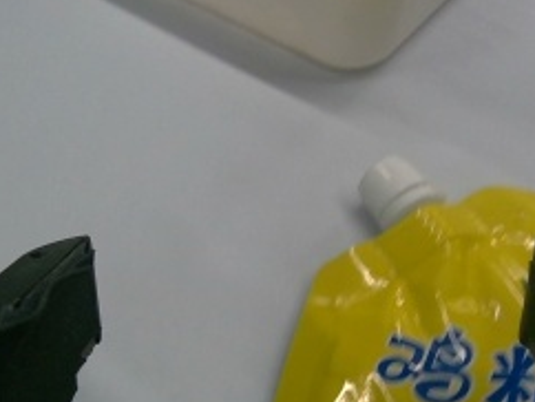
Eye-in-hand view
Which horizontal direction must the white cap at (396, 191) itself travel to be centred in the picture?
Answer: left
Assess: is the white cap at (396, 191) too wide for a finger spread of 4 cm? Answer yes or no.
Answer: no
